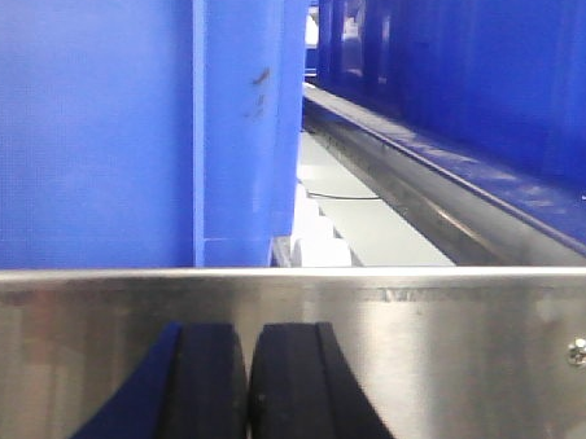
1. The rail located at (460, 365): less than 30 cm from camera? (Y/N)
Y
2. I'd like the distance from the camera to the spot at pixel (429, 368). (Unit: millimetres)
215 mm
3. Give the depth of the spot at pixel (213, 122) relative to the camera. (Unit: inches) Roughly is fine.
8 in
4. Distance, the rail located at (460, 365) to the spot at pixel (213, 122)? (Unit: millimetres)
112 mm
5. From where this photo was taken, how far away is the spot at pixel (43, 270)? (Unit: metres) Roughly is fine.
0.20 m
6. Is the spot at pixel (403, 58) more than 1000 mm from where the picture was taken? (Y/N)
N
